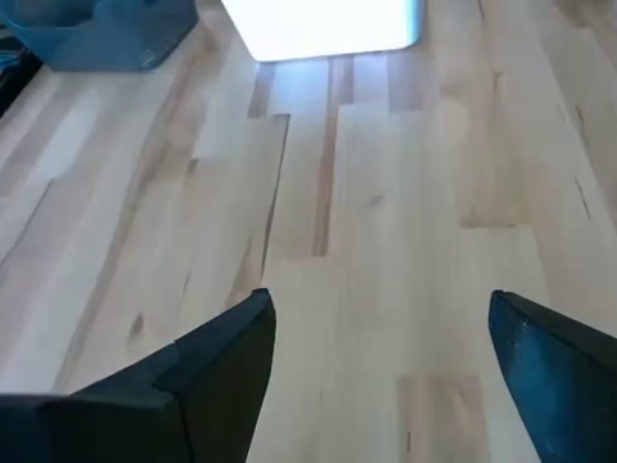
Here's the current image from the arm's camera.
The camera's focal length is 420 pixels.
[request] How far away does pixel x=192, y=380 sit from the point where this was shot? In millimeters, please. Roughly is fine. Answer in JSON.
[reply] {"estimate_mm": 64}
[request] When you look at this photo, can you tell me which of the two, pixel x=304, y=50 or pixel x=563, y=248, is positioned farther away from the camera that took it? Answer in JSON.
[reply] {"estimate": "pixel x=304, y=50"}
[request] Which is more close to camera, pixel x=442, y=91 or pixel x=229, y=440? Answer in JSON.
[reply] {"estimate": "pixel x=229, y=440"}
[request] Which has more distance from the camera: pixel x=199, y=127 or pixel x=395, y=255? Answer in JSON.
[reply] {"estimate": "pixel x=199, y=127"}
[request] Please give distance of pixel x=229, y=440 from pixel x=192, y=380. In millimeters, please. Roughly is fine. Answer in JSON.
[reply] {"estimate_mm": 21}
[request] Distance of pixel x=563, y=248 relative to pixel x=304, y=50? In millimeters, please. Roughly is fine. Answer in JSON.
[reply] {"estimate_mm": 304}
